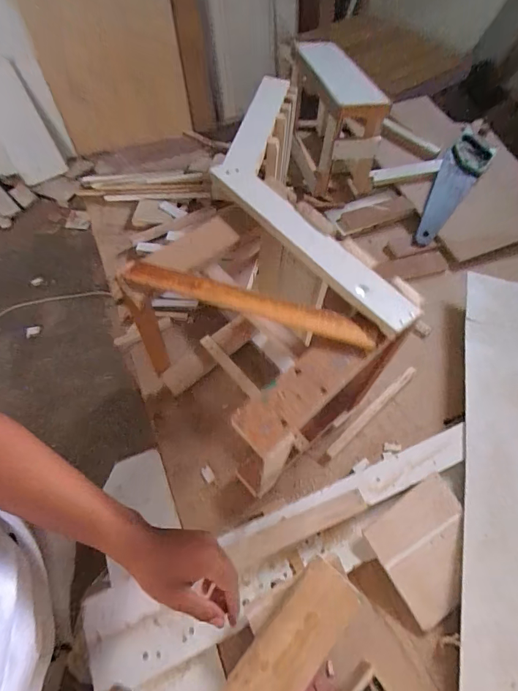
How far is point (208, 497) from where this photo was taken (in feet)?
2.091

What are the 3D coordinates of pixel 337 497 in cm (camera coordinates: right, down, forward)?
(12.3, 23.8, 59.8)

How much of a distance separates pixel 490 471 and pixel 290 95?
2.441 ft

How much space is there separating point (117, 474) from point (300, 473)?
31.3 centimetres

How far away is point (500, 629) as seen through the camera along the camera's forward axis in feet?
1.726

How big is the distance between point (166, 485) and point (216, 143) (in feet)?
3.352

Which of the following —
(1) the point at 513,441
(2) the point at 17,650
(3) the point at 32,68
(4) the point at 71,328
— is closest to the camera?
(2) the point at 17,650

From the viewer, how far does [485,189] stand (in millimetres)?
971

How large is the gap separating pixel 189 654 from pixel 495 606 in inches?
16.92

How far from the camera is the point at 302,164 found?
3.413ft

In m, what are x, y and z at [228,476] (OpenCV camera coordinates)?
(-0.052, 0.221, 0.645)

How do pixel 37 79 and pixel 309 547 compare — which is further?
pixel 37 79

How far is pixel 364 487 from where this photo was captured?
1.993 ft

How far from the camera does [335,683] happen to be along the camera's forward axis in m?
0.507

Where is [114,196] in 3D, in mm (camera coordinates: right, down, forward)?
(-391, -401, 1030)

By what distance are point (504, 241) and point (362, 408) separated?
1.894 ft

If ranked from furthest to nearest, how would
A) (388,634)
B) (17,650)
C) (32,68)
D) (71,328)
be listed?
1. (32,68)
2. (71,328)
3. (388,634)
4. (17,650)

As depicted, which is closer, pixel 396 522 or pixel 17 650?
pixel 17 650

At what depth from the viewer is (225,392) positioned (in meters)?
0.722

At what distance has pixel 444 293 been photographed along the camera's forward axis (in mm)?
846

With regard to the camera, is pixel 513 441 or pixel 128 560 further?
pixel 513 441

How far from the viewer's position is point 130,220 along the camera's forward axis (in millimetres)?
1011

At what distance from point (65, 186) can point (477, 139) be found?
6.841 ft
